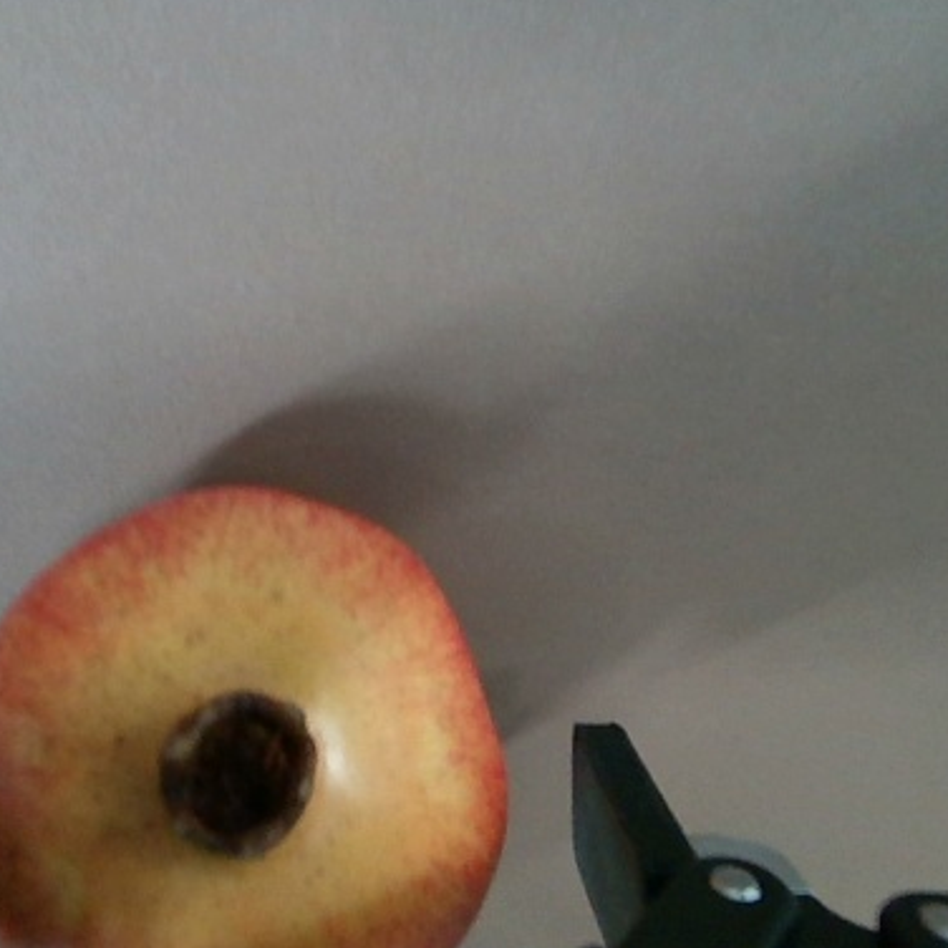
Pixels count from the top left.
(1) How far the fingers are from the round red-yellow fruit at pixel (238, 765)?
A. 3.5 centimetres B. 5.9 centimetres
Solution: B
